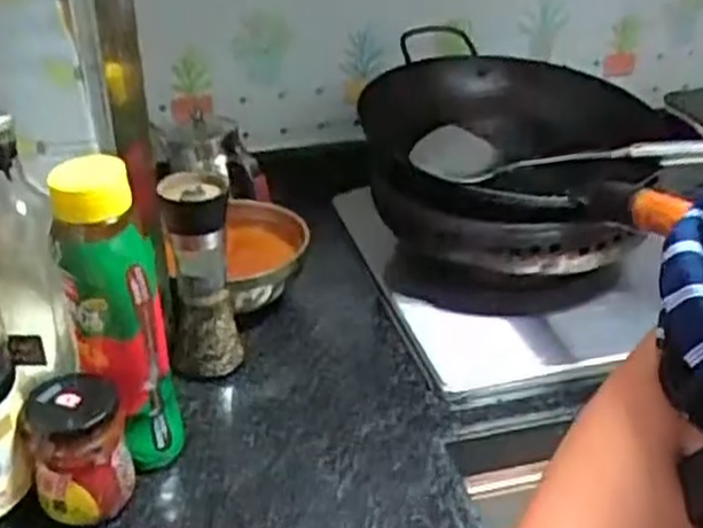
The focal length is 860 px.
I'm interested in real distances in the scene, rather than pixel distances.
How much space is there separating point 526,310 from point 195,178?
351 mm

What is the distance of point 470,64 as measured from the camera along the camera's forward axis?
1037 millimetres

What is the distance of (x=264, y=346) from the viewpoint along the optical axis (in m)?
0.841

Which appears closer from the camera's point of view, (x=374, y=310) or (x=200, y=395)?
(x=200, y=395)

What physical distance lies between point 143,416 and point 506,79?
1.853ft

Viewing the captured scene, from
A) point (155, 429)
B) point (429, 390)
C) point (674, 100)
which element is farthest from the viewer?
point (674, 100)

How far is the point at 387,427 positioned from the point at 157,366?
0.690 feet

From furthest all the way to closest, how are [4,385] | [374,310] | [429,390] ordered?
[374,310], [429,390], [4,385]

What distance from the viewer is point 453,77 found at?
40.35 inches

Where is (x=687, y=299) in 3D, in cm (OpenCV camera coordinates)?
(13.7, 1.4, 35.0)

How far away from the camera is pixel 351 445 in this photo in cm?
72.2

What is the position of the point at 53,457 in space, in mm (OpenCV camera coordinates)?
(-206, 134, 599)

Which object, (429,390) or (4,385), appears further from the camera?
(429,390)

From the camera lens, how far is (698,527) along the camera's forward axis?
358 mm

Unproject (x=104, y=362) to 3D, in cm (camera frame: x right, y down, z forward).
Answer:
(-18.4, 7.3, 64.6)

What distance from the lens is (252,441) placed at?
72.9cm

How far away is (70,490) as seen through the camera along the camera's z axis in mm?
613

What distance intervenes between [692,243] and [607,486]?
111mm

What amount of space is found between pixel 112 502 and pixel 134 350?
0.370 feet

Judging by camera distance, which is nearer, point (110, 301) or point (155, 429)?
point (110, 301)

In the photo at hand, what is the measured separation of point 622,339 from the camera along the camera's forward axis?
899 millimetres

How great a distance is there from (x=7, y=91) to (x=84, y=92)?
79mm

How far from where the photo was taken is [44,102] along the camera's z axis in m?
0.795
